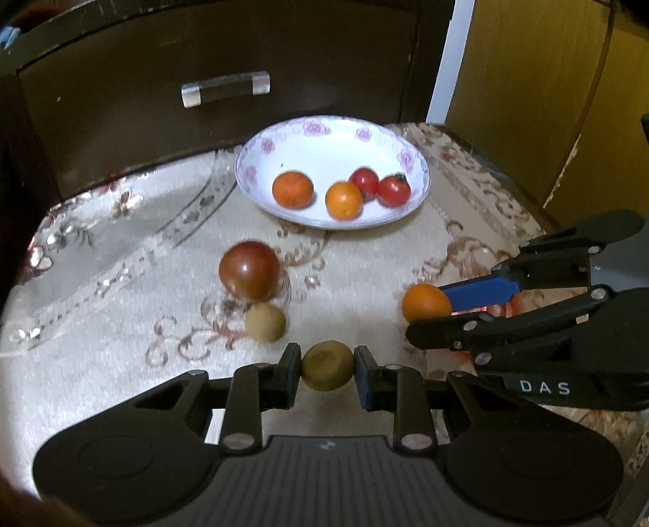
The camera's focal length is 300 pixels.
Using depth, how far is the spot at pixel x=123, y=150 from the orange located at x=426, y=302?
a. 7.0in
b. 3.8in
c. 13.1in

c

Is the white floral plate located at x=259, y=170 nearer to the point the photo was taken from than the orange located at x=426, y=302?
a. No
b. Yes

a

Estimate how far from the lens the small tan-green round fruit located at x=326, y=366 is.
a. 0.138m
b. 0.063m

a

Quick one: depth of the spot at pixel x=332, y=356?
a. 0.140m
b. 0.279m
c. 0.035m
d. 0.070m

a

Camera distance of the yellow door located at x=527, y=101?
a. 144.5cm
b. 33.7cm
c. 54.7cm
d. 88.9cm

c

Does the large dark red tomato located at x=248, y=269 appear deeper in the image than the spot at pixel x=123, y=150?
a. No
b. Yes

a

